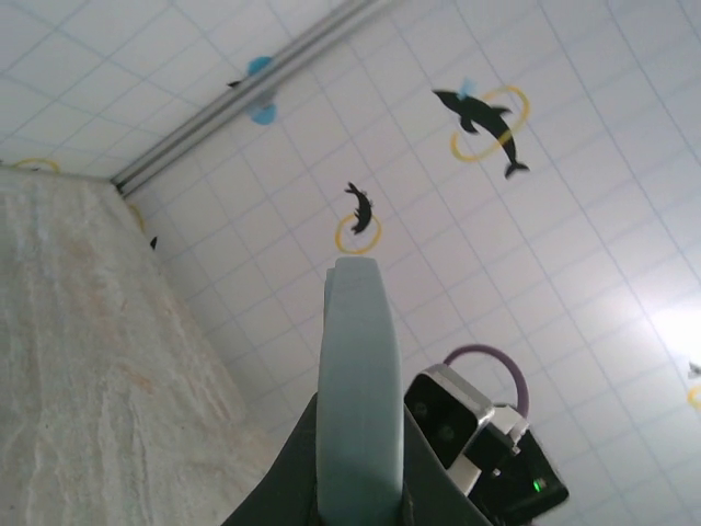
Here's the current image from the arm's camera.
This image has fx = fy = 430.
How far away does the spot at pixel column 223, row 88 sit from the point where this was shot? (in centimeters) Maybe 67.6 cm.
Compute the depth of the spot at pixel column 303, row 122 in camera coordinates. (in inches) Roughly 27.9 in.
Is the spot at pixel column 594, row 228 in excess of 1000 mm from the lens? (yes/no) No
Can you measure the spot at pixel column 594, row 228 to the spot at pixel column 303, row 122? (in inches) Looks like 19.4 in.
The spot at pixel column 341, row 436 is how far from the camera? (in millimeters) 62 mm.
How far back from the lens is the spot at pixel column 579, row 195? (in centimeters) Depth: 66.4 cm.
